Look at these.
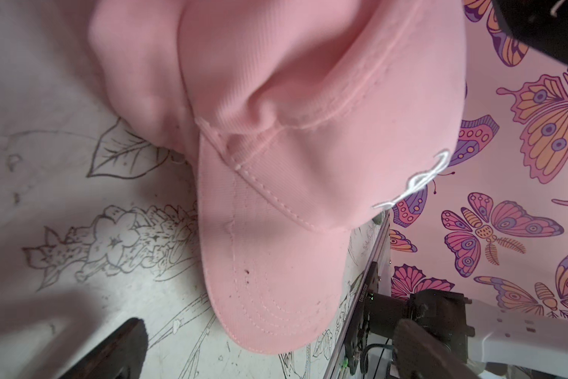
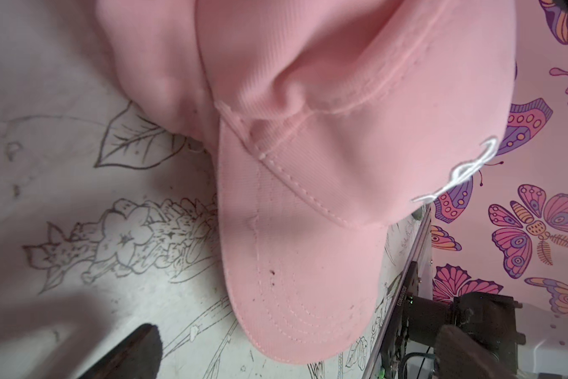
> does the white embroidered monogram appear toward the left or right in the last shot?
right
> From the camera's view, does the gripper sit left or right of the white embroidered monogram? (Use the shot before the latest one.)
left
